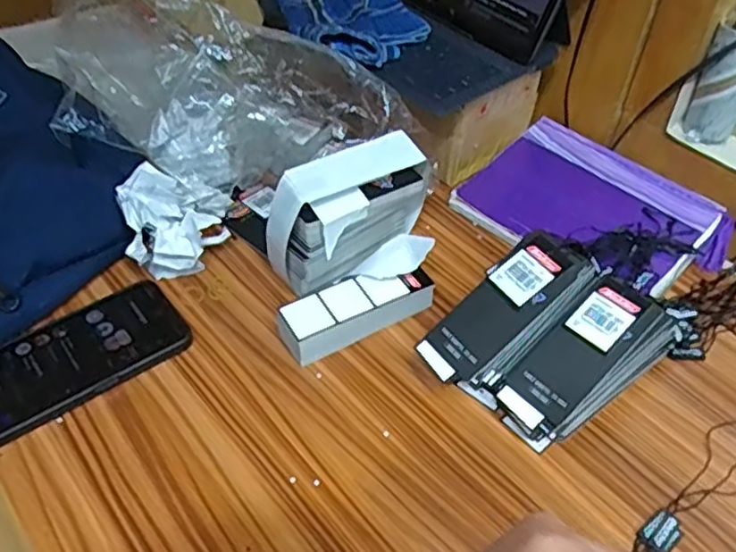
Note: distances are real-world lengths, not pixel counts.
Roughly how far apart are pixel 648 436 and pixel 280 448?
0.858ft

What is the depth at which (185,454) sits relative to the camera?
462 millimetres

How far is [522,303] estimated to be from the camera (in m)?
0.479

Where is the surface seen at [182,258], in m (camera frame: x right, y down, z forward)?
(-0.149, -0.014, 0.545)

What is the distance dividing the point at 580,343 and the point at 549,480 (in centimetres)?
9.6

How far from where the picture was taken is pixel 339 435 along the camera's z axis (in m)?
0.473

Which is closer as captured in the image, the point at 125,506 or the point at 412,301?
the point at 125,506

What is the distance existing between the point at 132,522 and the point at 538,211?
1.418 feet

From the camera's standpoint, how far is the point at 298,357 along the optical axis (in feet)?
1.656

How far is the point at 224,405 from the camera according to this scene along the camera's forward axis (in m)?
0.488

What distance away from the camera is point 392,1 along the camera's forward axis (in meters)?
0.688

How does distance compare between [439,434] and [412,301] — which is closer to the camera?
[439,434]

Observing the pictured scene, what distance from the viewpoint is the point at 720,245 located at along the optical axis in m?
0.601

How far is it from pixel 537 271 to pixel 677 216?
21.2 cm

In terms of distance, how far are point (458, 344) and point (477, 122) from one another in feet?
0.809

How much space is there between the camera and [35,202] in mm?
545

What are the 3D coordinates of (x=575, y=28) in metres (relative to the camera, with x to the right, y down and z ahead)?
(0.192, -0.229, 0.626)

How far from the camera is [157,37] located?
590 mm

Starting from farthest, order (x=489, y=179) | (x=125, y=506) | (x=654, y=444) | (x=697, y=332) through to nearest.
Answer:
(x=489, y=179) → (x=697, y=332) → (x=654, y=444) → (x=125, y=506)

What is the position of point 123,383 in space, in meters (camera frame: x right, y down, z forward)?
(-0.181, 0.080, 0.500)

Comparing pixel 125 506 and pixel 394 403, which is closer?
pixel 125 506

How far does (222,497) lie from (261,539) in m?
0.039

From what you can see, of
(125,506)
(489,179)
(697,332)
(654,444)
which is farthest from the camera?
(489,179)
